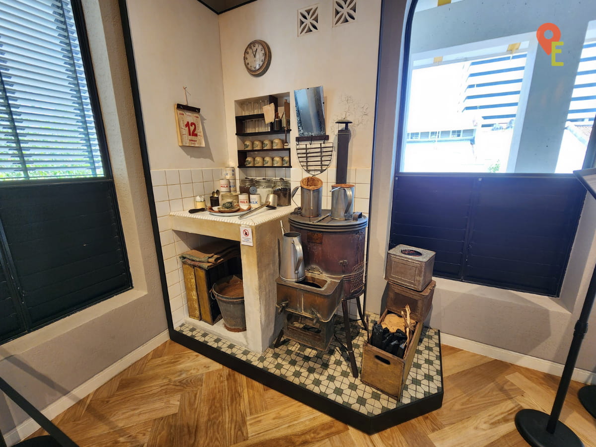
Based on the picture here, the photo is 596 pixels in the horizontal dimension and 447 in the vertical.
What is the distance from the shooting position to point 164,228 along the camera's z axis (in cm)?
189

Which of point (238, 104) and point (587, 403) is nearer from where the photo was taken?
point (587, 403)

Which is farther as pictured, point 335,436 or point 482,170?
point 482,170

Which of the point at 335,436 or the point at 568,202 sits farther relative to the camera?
the point at 568,202

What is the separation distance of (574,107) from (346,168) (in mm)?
1495

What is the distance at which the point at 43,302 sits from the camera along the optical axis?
4.77 feet

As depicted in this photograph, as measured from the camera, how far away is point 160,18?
1710mm

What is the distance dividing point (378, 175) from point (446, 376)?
155 centimetres

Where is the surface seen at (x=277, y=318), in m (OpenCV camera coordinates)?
(-0.16, 0.77, 1.95)

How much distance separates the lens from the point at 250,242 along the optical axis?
1585mm

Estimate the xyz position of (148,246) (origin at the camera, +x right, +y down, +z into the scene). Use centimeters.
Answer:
(-115, 18, 185)

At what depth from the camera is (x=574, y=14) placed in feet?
4.89

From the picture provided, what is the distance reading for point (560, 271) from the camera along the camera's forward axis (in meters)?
1.69

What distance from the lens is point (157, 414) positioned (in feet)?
4.82

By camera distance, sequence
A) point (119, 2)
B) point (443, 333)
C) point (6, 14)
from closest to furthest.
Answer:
point (6, 14)
point (119, 2)
point (443, 333)

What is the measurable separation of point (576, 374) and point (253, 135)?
3044mm

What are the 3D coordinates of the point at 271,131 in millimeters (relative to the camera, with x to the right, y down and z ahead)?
(-232, -817, 2135)

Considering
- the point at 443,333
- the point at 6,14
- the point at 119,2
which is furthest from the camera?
the point at 443,333

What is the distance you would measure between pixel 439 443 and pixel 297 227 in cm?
143

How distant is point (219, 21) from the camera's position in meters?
2.14

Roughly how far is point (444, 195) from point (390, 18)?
135cm

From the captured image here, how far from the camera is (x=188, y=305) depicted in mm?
2166

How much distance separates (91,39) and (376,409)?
2.86 m
